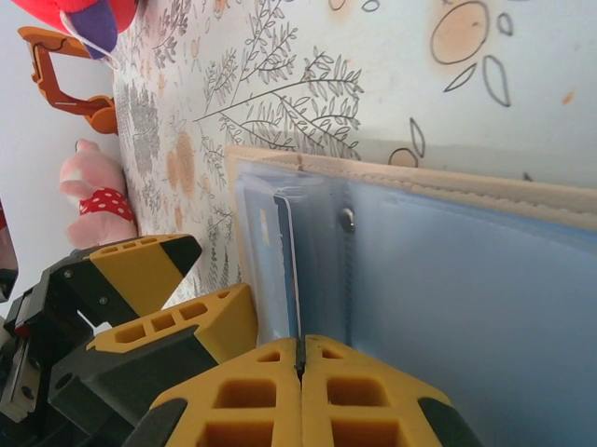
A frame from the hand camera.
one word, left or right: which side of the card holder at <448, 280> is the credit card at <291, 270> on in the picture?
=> Left
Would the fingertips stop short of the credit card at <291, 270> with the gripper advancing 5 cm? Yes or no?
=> No
